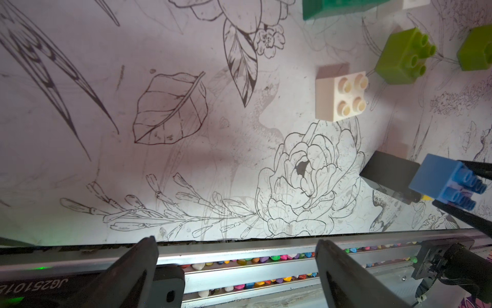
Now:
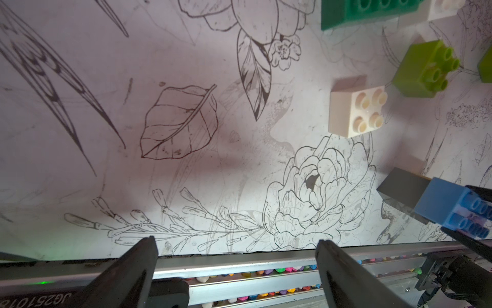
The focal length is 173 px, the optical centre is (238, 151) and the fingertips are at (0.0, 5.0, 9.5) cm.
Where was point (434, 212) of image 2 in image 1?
[428, 187]
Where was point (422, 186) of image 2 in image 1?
[413, 169]
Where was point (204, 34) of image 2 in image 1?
[192, 24]
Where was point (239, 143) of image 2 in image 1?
[229, 129]
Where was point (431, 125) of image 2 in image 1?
[416, 112]
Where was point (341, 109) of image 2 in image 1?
[326, 95]
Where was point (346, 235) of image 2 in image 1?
[339, 222]
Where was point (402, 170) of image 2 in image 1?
[391, 155]
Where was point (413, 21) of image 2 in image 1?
[390, 10]
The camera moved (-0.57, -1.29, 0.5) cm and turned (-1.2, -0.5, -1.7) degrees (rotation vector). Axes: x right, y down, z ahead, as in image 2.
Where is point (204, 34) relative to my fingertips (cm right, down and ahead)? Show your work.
Same point in image 1: (192, 24)
Lens distortion: small
Without the rotation = (192, 24) rotated by (1.2, 0.5, 1.7) degrees = (197, 17)
Disparity in y = 17 - 34 = -17 px
Pixels from centre = 17 - 151 = -134 px
Depth = (focal length * move down - pixels from centre * move ahead) / disparity = (173 * (-1.29) - (-134) * 0.5) / (-17) = (-223.17 - (-67)) / (-17) = -156.17 / (-17) = 9.2 cm
Right of the camera ≈ -1.8 cm
Down from the camera ≈ -5.8 cm
Offset = (right, down, depth) - fingertips = (-1.8, -5.8, 9.2) - (0.0, 5.0, 9.5) = (-1.8, -10.8, -0.3) cm
Would closing now pinch that exact spot? no
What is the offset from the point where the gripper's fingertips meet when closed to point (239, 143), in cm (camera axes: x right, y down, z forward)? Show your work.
Same point in image 1: (229, 129)
Lens distortion: small
Without the rotation = (229, 129) rotated by (1.2, 0.5, 1.7) degrees = (231, 125)
Disparity in y = 125 - 143 = -18 px
Pixels from centre = 125 - 151 = -26 px
Depth = (focal length * move down - pixels from centre * move ahead) / disparity = (173 * (-1.29) - (-26) * 0.5) / (-18) = (-223.17 - (-13)) / (-18) = -210.17 / (-18) = 11.7 cm
Right of the camera = (x - centre x) * depth / focal length = (239 - 238) * 11.7 / 173 = 0.1 cm
Down from the camera = (y - centre y) * depth / focal length = (143 - 151) * 11.7 / 173 = -0.5 cm
Offset = (right, down, depth) - fingertips = (0.1, -0.5, 11.7) - (0.0, 5.0, 9.5) = (0.1, -5.5, 2.2) cm
Would closing now pinch that exact spot? no
